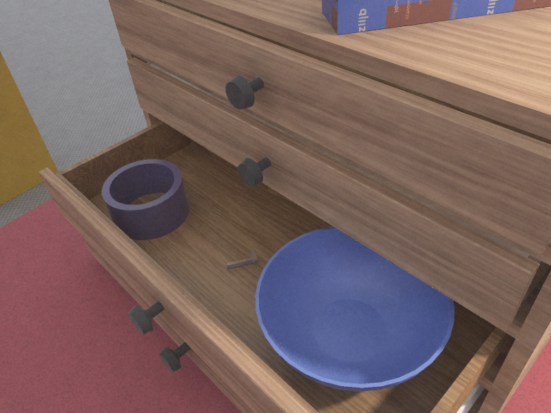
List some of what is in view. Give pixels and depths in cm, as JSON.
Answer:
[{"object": "hex key", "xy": [244, 261], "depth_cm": 50.6}, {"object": "bowl", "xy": [349, 313], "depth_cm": 45.1}]

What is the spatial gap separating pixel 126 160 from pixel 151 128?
5.4 cm

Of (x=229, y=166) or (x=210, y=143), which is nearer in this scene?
(x=210, y=143)

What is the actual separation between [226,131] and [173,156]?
0.210 meters

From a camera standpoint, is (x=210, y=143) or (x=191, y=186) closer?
(x=210, y=143)

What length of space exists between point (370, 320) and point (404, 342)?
0.125 feet

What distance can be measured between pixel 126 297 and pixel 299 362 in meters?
0.306

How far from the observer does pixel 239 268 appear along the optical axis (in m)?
0.507

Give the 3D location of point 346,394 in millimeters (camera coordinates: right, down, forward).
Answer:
(60, 159, 396)

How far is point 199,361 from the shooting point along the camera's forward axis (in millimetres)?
496

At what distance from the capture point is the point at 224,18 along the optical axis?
0.407 metres

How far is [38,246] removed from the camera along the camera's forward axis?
694 mm

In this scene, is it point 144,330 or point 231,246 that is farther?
point 231,246

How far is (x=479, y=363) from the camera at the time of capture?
1.160ft

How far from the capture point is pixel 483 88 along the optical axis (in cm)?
27.2

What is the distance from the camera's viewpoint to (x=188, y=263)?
20.36 inches

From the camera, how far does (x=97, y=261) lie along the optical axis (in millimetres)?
665

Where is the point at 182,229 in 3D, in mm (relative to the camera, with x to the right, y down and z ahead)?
(-110, 27, 557)
